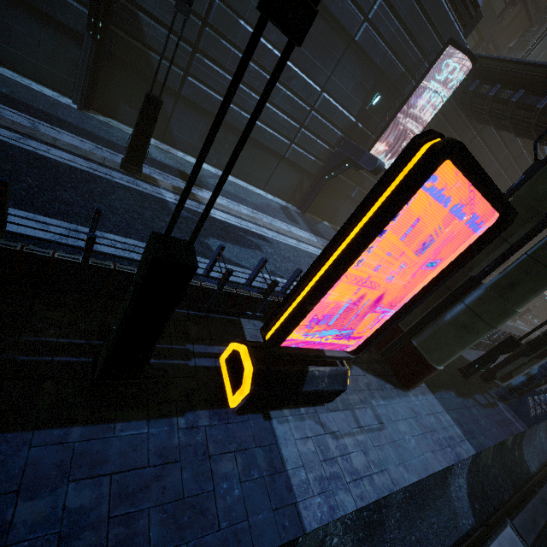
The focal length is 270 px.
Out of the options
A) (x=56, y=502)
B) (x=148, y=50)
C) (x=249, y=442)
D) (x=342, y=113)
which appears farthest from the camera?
(x=342, y=113)

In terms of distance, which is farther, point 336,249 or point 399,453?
point 399,453

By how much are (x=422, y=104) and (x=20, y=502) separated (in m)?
21.4

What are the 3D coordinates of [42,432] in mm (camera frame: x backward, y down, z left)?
(-3189, 1849, 2696)

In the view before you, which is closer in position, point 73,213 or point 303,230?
point 73,213

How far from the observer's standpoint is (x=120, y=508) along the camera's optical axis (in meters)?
3.07

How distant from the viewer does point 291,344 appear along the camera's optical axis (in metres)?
4.93

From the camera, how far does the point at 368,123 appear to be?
16016mm

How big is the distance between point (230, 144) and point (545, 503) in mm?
18468

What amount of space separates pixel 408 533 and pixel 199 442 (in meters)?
5.16

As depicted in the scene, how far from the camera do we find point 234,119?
13.4m

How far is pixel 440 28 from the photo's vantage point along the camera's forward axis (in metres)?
13.7

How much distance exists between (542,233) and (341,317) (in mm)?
38224

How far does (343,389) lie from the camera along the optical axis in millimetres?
5613

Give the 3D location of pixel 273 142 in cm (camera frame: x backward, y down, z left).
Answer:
(-1472, -706, -2)

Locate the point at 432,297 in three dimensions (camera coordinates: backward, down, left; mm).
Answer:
(-8000, 712, -4662)

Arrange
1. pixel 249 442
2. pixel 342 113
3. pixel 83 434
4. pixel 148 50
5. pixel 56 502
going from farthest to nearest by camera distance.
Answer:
pixel 342 113, pixel 148 50, pixel 249 442, pixel 83 434, pixel 56 502

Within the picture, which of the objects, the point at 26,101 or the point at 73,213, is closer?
the point at 73,213

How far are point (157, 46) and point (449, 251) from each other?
12.9 meters

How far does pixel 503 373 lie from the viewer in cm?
1198

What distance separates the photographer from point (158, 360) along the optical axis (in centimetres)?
465

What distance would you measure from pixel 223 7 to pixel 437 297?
1319cm

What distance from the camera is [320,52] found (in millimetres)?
12852
